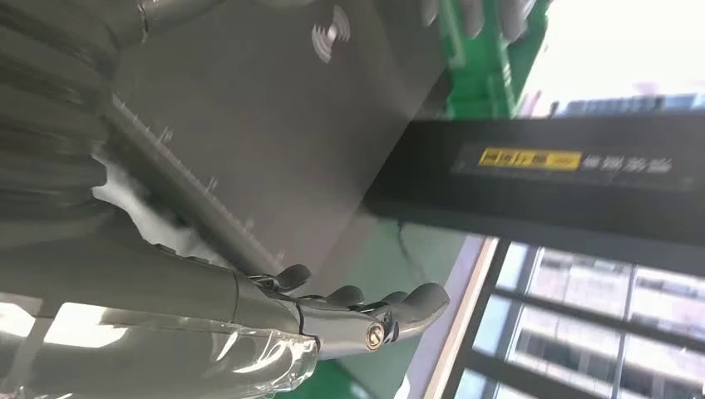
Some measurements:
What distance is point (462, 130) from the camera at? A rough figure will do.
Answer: 17 inches.
